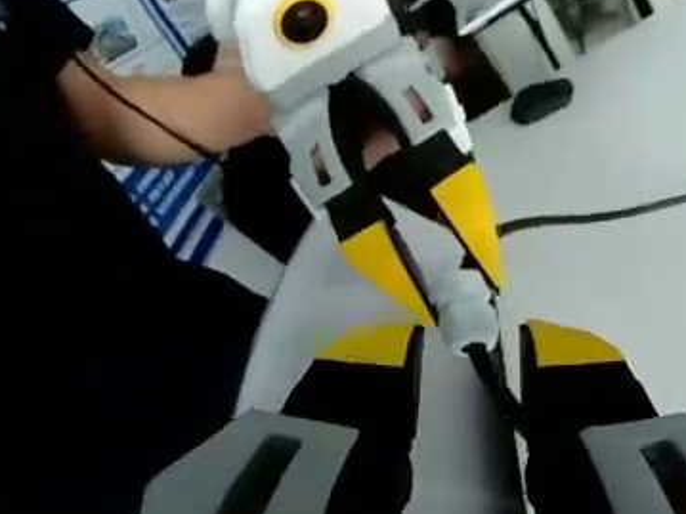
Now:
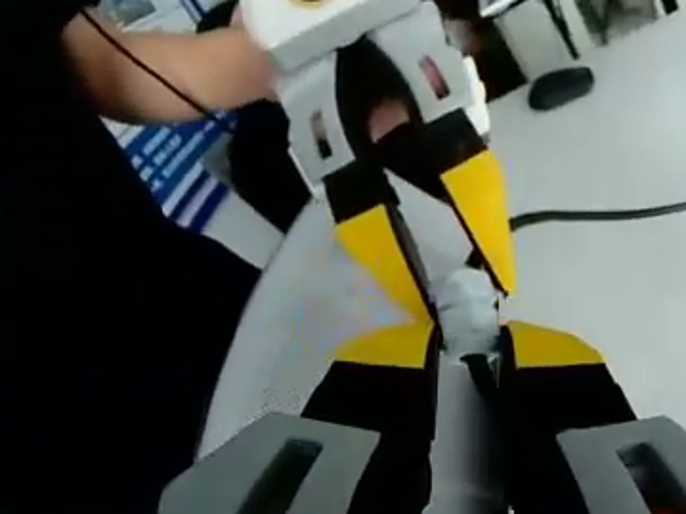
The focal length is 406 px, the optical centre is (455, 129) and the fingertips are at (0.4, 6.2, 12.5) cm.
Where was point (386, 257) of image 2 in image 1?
[389, 268]
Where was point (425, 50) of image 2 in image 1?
[408, 80]
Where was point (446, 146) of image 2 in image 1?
[433, 165]
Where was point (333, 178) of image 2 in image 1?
[333, 203]
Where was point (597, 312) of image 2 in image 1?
[591, 306]
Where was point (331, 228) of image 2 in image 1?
[336, 246]
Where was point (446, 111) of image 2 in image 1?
[431, 134]
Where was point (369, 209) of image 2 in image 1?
[370, 226]
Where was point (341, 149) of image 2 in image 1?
[339, 177]
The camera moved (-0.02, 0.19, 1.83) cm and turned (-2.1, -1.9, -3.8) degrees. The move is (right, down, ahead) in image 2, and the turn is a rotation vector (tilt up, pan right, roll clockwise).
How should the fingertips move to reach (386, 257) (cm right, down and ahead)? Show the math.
In image 1: (389, 268)
Lens distortion: too large to triangulate
Depth by eye ≈ 14.7 cm
Right of the camera ≈ -2.6 cm
Down from the camera ≈ 4.8 cm
Offset = (right, down, depth) − fingertips = (-2.6, 4.8, 14.7) − (0.4, 6.2, 12.5) = (-3.0, -1.4, 2.2) cm
Between the fingers? no
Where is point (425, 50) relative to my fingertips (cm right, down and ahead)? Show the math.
In image 1: (408, 80)
Lens distortion: too large to triangulate
Depth by eye ≈ 18.0 cm
Right of the camera = (x − centre x) × depth / focal length = (425 − 455) × 18.0 / 406 = -1.3 cm
Down from the camera = (y − centre y) × depth / focal length = (50 − 129) × 18.0 / 406 = -3.5 cm
Offset = (right, down, depth) − fingertips = (-1.3, -3.5, 18.0) − (0.4, 6.2, 12.5) = (-1.7, -9.7, 5.5) cm
Between the fingers? no
